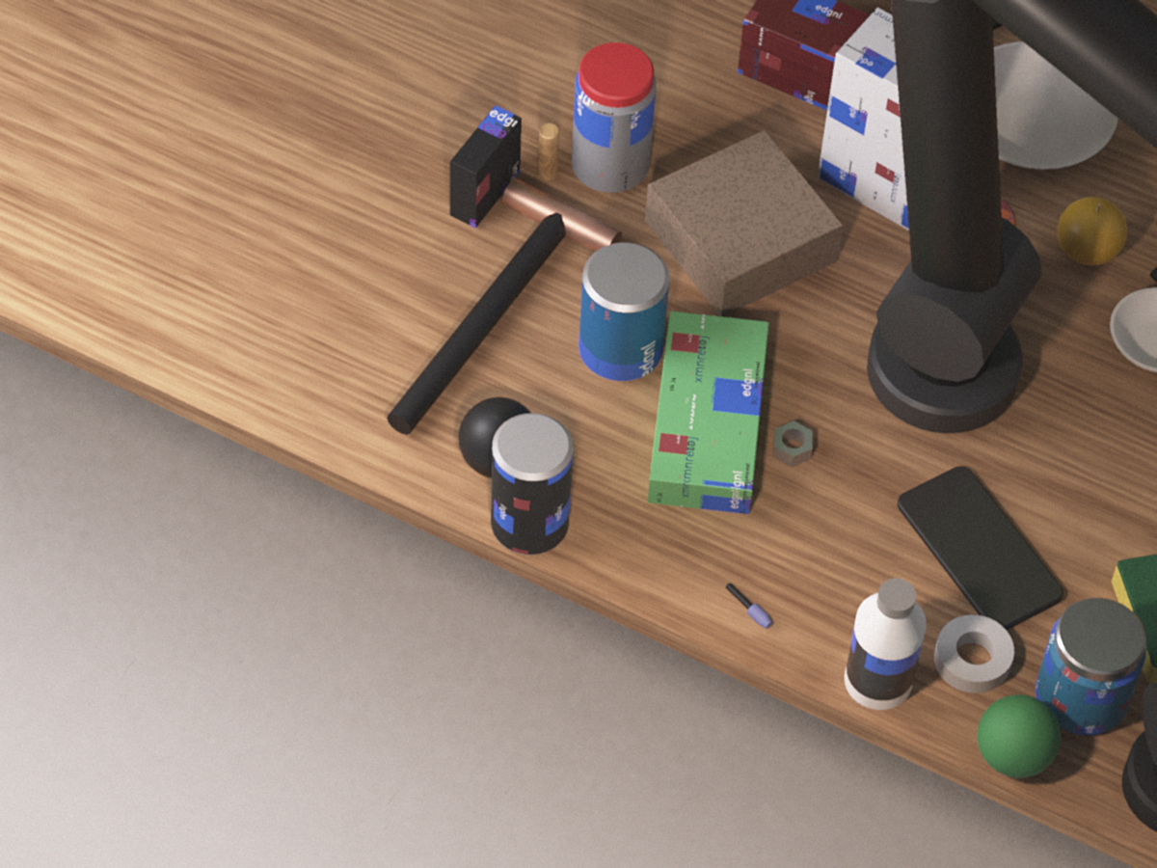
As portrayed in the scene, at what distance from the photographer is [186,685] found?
11.086 feet

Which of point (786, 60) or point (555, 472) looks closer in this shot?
point (555, 472)

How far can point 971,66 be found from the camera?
2509 millimetres

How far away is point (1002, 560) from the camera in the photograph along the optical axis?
2739 millimetres

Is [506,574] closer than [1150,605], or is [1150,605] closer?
[1150,605]

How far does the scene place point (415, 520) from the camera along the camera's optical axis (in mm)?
2773

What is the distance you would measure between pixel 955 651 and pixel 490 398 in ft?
1.456

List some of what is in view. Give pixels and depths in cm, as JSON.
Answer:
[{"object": "box", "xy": [709, 413], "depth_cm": 277.8}, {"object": "bottle", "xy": [885, 646], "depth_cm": 258.5}]

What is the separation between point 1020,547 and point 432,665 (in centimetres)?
85.2

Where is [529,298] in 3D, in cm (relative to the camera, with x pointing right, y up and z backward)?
(-4.3, 12.0, -288.7)

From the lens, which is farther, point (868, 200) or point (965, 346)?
point (868, 200)

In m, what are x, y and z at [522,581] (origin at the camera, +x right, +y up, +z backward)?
(-0.060, -0.156, -3.464)

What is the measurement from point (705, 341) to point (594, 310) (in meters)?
0.113

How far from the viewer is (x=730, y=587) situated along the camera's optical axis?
106.88 inches

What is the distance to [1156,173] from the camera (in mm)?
2991

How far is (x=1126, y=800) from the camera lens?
261.9 centimetres

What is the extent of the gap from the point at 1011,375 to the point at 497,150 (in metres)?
0.494

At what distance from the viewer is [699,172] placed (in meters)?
2.904
